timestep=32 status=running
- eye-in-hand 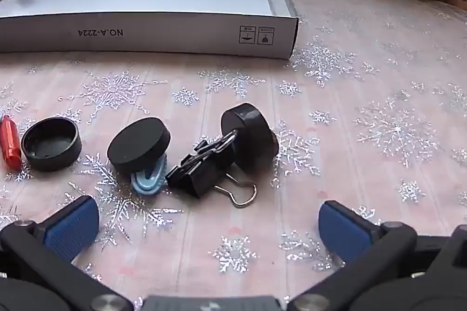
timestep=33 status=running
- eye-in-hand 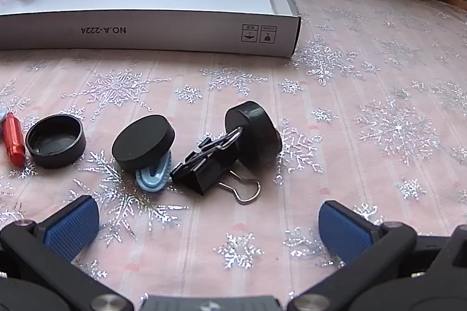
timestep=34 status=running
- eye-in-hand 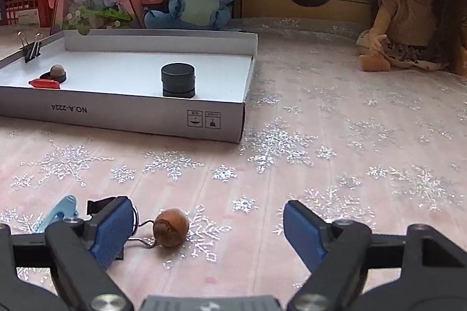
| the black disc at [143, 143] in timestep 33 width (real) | 32 millimeters. |
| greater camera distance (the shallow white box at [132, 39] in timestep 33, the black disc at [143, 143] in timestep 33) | The shallow white box. |
